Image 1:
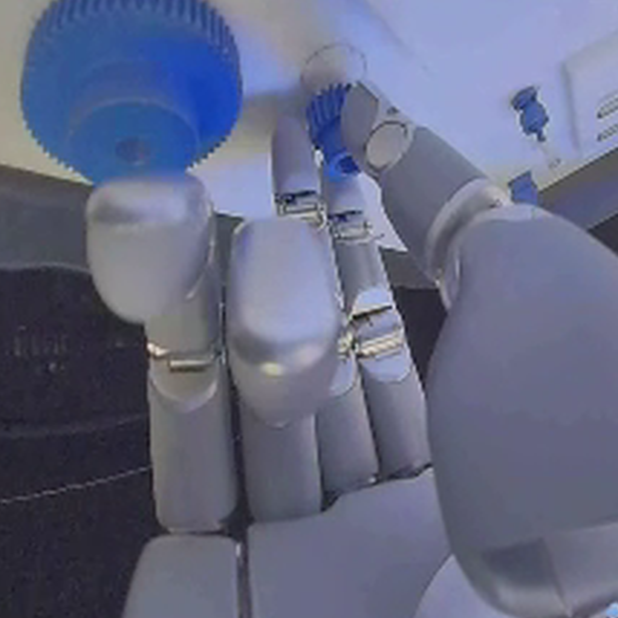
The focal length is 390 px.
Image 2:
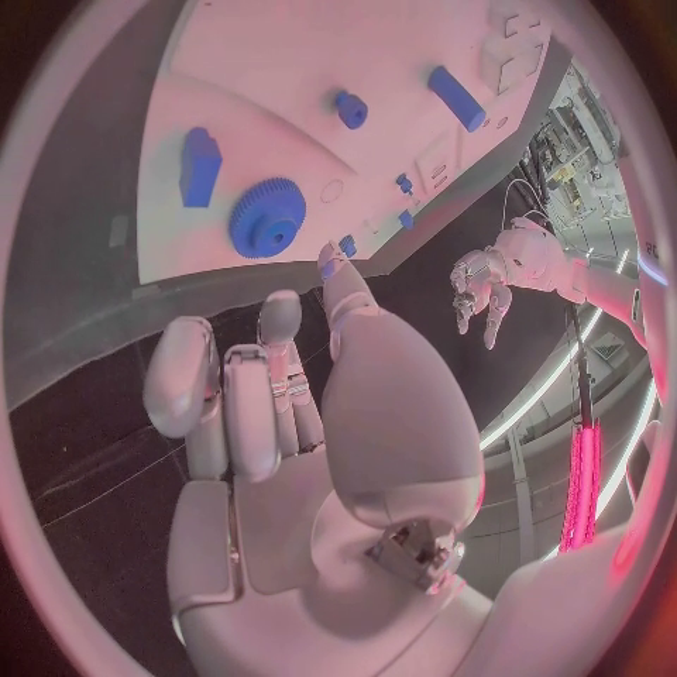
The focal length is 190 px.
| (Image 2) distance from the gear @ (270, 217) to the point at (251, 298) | 147 mm |
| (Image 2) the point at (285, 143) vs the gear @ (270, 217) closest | The point at (285, 143) |
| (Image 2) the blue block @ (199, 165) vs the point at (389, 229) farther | The point at (389, 229) |
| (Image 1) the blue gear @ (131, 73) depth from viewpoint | 86 mm |
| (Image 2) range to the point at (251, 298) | 246 mm |
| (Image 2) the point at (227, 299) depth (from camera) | 209 mm |
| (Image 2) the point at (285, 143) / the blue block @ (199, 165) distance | 61 mm |
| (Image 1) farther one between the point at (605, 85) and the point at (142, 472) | The point at (142, 472) |
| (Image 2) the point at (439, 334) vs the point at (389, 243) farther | The point at (439, 334) |
